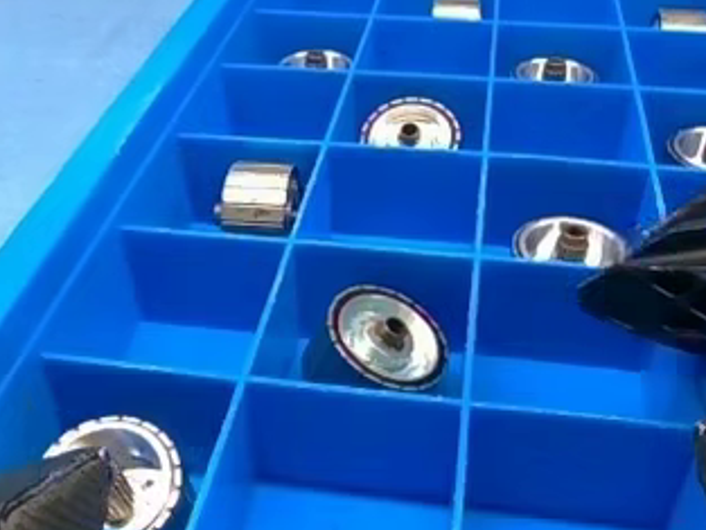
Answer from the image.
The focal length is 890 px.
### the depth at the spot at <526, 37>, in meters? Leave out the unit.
0.355

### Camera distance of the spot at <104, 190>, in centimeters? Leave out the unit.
23.8

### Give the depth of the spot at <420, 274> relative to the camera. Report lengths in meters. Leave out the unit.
0.240

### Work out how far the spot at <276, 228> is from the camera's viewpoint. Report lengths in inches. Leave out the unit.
10.4

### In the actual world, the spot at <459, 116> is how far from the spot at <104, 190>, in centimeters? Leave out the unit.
13.7

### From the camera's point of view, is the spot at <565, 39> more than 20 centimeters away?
Yes.

